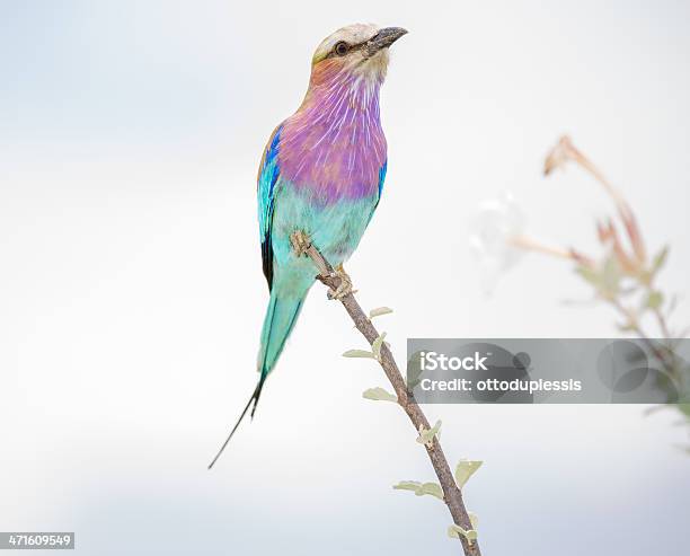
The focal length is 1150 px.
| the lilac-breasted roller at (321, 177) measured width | 0.092 m |
